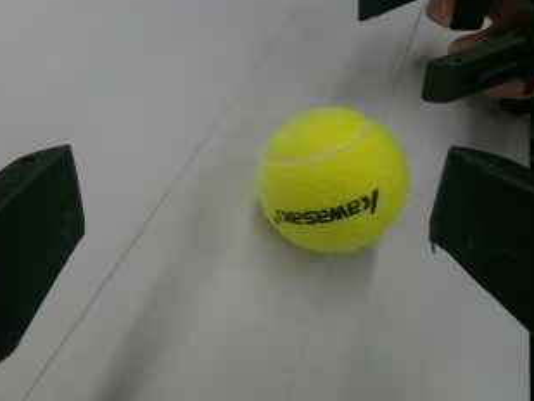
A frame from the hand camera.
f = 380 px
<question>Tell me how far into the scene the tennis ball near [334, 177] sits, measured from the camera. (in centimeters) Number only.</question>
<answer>14.6</answer>
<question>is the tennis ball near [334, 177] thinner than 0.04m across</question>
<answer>nope</answer>
